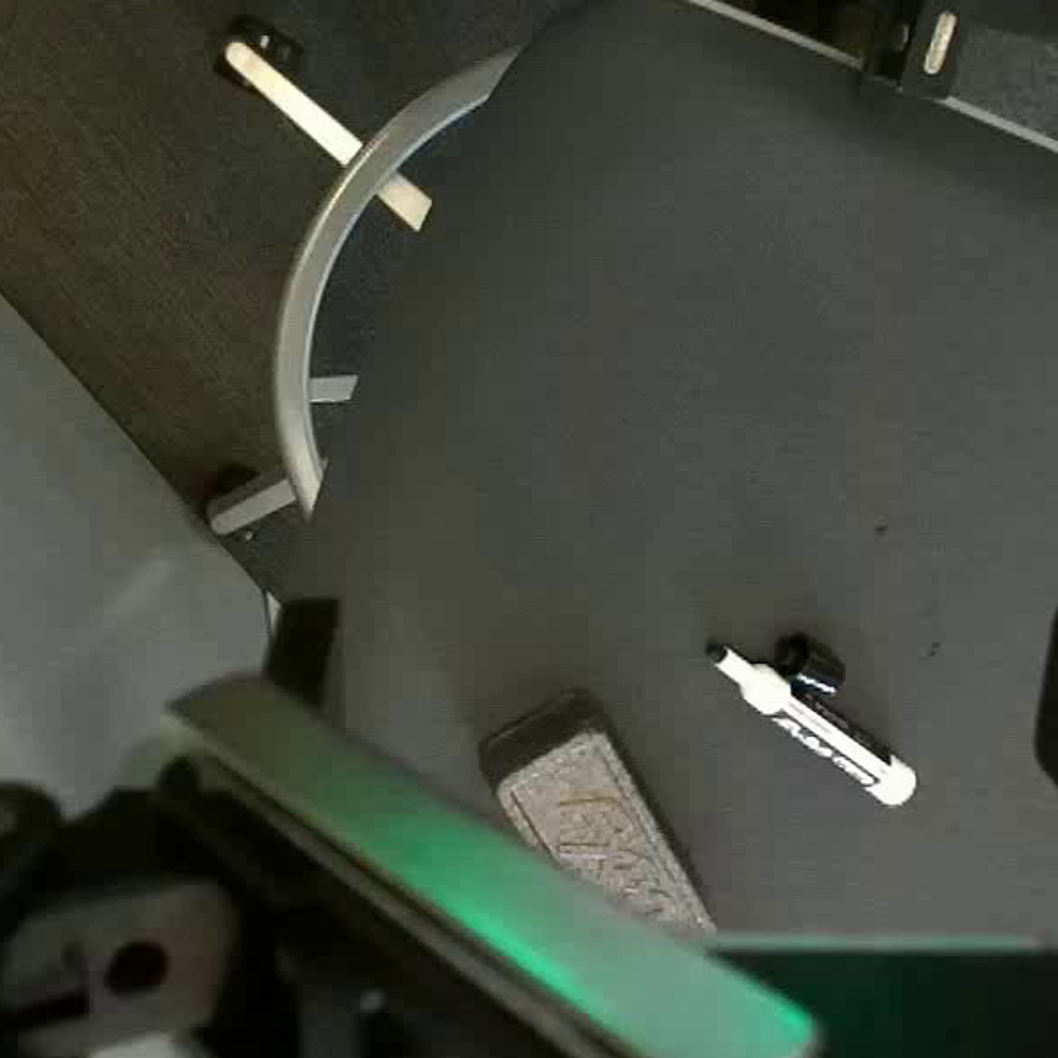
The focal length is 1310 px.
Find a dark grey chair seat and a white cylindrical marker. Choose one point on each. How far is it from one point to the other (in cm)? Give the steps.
Dark grey chair seat: pixel (830, 373), depth ≈ 48.9 cm
White cylindrical marker: pixel (791, 703), depth ≈ 53.7 cm
Gap across the image ≈ 13.2 cm
Depth gap = 53.7 − 48.9 = 4.8 cm
Distance = √(gap across the image² + depth gap²) = √(13.2² + 4.8²) = 14.0 cm
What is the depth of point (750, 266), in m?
0.47
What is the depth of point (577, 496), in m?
0.49
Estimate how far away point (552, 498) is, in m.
0.49
